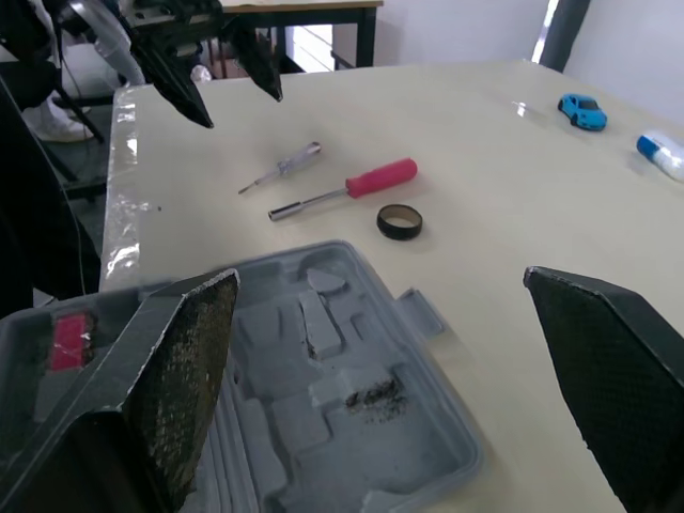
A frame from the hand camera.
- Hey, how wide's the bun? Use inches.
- I don't see a bun.
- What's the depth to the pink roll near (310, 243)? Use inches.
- I can't see the pink roll here.
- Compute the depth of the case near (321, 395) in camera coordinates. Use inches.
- 9.6 in
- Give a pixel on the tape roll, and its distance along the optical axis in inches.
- (400, 221), 15.6 in
